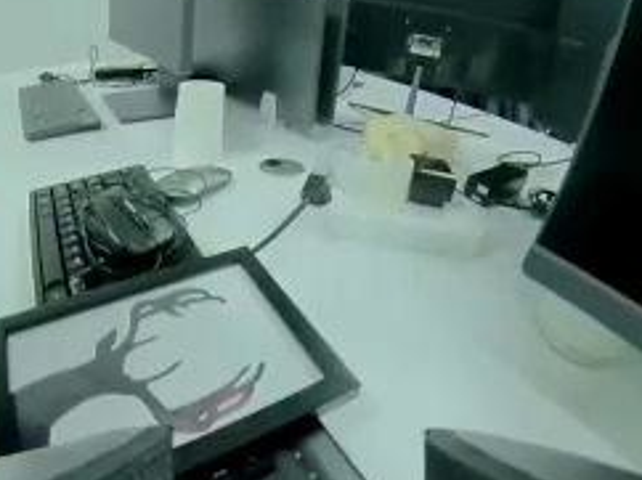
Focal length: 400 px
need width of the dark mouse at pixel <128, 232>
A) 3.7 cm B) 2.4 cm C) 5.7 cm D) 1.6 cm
C)
